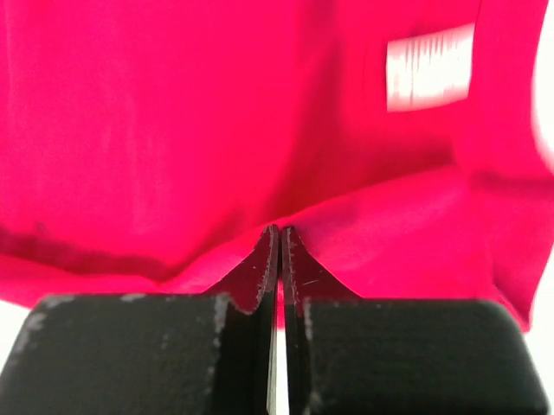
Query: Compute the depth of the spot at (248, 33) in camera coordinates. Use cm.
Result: 18.8 centimeters
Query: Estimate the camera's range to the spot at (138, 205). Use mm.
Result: 217 millimeters
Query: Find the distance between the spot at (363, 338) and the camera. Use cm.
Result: 3.3 centimeters
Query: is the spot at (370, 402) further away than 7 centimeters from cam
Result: No
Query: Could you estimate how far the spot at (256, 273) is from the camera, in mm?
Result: 102 millimeters
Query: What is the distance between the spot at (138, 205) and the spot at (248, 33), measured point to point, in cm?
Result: 12.5 centimeters
